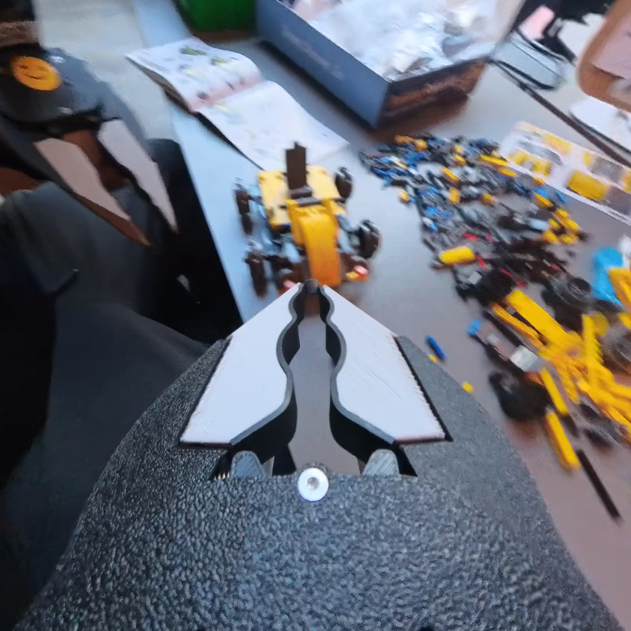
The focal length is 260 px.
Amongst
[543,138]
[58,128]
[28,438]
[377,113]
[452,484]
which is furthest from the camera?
[543,138]

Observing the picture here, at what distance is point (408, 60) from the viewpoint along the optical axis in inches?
14.86

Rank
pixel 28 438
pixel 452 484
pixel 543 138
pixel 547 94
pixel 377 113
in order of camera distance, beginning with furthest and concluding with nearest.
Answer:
pixel 547 94 > pixel 543 138 > pixel 377 113 > pixel 28 438 > pixel 452 484

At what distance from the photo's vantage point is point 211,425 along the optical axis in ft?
0.219

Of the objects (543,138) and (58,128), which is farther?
(543,138)

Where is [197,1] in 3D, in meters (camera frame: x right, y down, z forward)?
(-0.195, -0.519, 0.438)

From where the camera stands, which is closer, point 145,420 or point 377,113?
point 145,420

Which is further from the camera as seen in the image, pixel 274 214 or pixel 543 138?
pixel 543 138

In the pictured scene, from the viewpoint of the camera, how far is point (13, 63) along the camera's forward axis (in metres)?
0.203

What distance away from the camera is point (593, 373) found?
23.2 centimetres

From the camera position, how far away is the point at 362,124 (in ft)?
1.268

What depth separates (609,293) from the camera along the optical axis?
0.887 ft

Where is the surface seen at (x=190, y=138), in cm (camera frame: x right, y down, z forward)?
(-16.3, -23.1, 34.6)

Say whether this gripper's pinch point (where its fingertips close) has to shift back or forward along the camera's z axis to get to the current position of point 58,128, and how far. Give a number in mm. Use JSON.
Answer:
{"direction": "forward", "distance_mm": 65}

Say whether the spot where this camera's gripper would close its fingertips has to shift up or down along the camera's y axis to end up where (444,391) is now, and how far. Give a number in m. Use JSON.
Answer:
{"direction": "down", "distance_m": 0.036}

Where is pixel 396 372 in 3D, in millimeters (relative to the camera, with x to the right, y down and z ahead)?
(25, 18, 83)

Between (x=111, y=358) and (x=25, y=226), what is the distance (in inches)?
9.11

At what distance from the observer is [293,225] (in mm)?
227

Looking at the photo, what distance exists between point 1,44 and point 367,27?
45.9cm

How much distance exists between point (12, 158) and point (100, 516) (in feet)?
1.371

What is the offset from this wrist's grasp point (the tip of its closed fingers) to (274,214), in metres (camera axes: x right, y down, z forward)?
(-0.037, -0.080, 0.092)

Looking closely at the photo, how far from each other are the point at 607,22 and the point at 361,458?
597 millimetres

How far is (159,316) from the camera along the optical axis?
401mm

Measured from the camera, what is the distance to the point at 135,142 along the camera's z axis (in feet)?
0.790

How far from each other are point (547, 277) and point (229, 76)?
49.3 centimetres

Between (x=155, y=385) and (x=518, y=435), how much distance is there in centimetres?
33.1

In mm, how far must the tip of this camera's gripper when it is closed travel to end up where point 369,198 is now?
222
